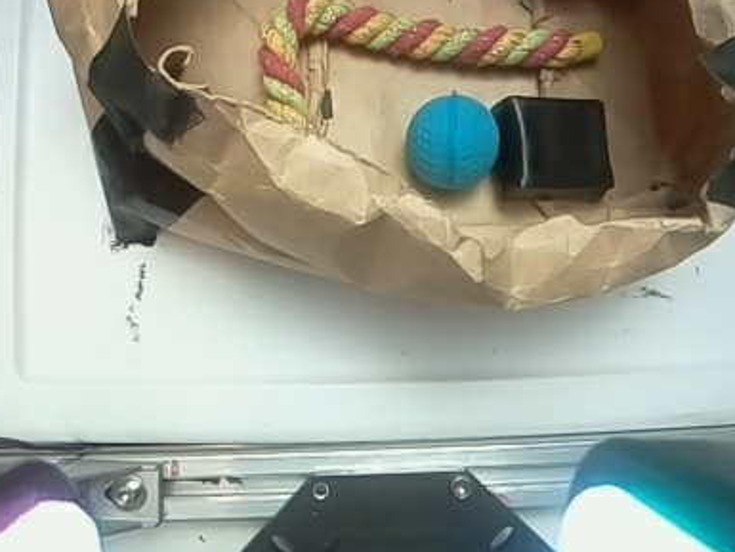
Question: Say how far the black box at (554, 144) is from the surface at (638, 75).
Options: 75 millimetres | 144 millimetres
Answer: 75 millimetres

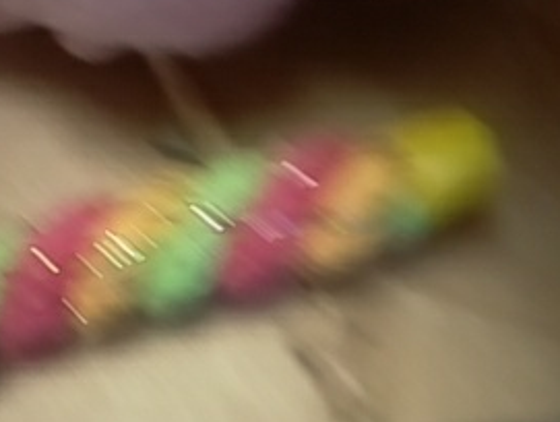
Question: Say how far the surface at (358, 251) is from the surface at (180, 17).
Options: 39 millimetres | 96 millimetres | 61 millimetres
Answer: 39 millimetres

